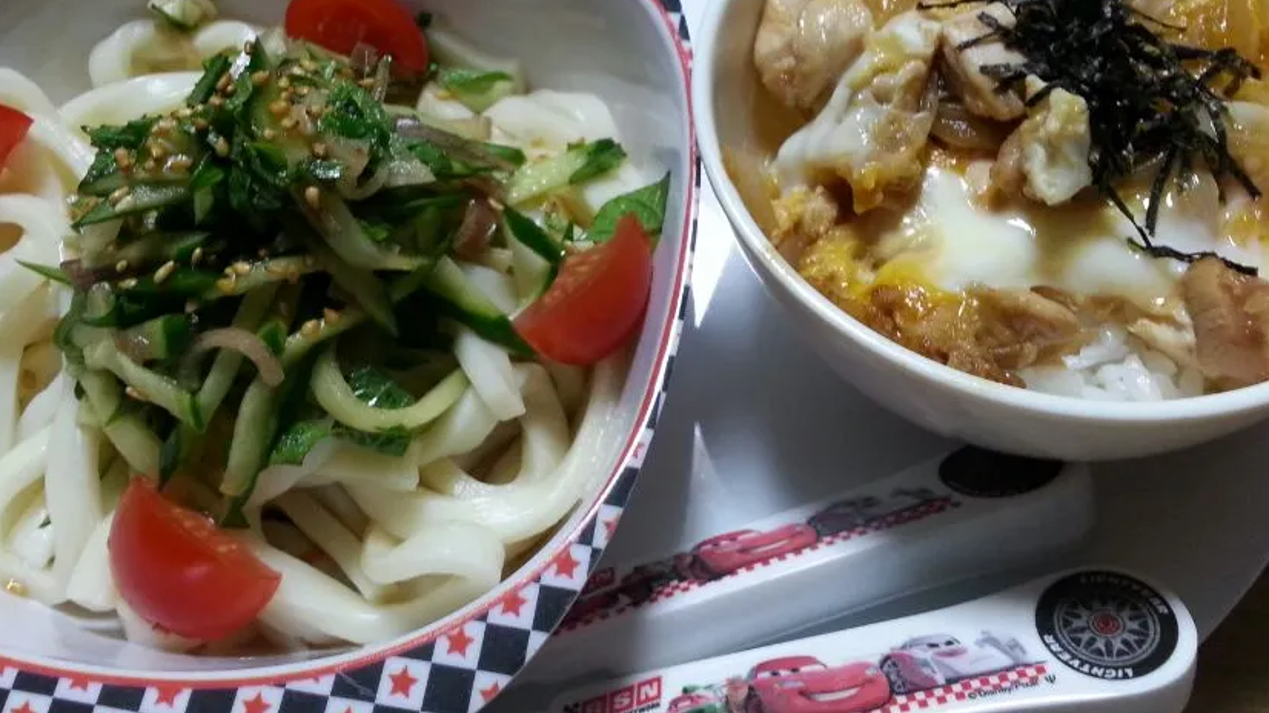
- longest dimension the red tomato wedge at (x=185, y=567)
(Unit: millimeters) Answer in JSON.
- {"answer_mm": 25}
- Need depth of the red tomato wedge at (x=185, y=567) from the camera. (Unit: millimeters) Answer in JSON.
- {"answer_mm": 254}
